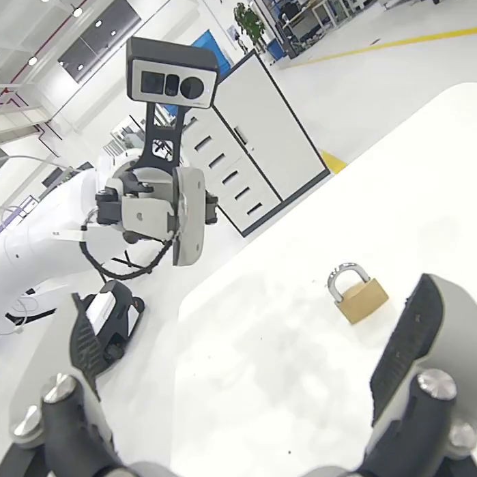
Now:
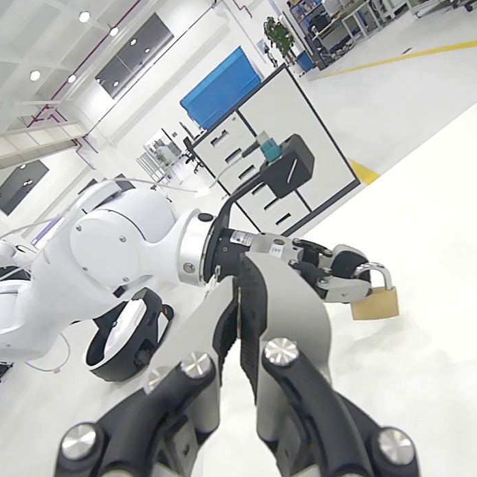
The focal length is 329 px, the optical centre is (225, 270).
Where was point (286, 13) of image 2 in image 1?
[256, 0]
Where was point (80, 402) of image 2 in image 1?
hidden
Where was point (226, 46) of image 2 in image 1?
[196, 31]
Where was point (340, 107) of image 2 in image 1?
[309, 97]
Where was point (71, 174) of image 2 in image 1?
[34, 162]
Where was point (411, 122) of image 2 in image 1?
[378, 113]
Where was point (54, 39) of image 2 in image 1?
[14, 18]
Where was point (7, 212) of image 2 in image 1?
out of view
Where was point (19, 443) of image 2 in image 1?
out of view
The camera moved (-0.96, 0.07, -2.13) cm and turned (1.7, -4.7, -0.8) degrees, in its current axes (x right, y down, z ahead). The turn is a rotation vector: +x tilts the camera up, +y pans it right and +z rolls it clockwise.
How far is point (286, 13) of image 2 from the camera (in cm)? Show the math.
Same point in image 1: (256, 0)
Lens distortion: too large to triangulate
Depth by eye ≈ 473.6 cm
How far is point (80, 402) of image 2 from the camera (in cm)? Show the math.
Same point in image 1: hidden, so can't triangulate
Depth by eye ≈ 256.6 cm
